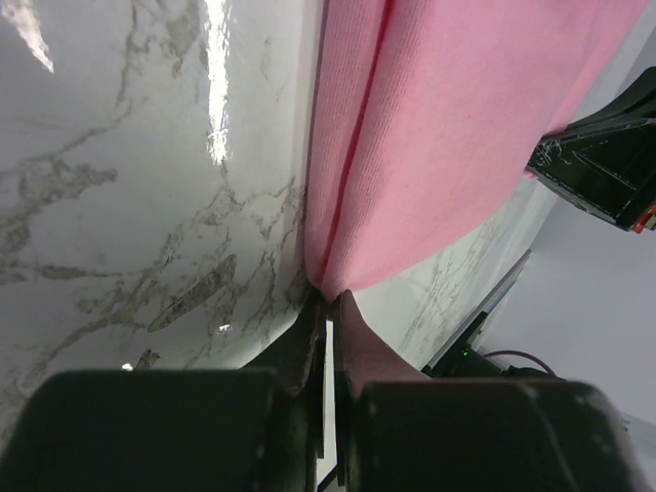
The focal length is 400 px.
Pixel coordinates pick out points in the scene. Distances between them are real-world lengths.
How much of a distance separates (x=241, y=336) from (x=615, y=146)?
10.00 inches

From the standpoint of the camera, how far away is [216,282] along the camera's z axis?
10.4 centimetres

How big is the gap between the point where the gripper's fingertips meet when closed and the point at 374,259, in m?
0.024

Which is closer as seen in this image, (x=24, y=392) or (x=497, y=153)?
(x=24, y=392)

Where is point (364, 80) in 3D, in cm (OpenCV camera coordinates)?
(0.7, -4.1, 9.8)

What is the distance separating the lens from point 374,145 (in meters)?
0.111

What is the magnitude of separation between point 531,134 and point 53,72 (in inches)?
8.99

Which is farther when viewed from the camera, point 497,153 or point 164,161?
point 497,153

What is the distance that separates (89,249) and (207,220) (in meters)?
0.025

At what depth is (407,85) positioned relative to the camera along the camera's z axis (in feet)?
0.345

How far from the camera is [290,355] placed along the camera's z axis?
3.41 inches

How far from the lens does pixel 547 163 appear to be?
249 millimetres

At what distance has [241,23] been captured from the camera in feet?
0.237

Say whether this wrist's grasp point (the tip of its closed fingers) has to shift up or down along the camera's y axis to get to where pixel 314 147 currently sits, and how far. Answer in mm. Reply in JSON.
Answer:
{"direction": "up", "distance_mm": 45}

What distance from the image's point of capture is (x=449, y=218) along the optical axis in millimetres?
206

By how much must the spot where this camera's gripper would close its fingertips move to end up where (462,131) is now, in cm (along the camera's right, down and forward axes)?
(5.2, -6.4, 0.6)

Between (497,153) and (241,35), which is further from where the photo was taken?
(497,153)

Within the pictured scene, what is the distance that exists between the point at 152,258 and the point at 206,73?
1.53 inches

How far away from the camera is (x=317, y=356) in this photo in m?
0.089

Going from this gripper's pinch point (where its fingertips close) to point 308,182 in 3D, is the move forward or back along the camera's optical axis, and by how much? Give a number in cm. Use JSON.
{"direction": "back", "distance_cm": 3.7}

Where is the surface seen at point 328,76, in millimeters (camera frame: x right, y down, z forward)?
(-1, -40, 93)

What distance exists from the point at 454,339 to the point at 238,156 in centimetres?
51.8

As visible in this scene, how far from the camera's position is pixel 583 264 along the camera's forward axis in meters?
0.700

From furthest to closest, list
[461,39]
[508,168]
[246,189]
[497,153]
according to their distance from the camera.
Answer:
[508,168], [497,153], [461,39], [246,189]

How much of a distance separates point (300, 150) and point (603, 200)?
0.240 metres

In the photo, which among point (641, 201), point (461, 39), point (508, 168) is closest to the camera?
point (461, 39)

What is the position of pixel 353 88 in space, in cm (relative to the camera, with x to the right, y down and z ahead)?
(0.5, -3.8, 9.7)
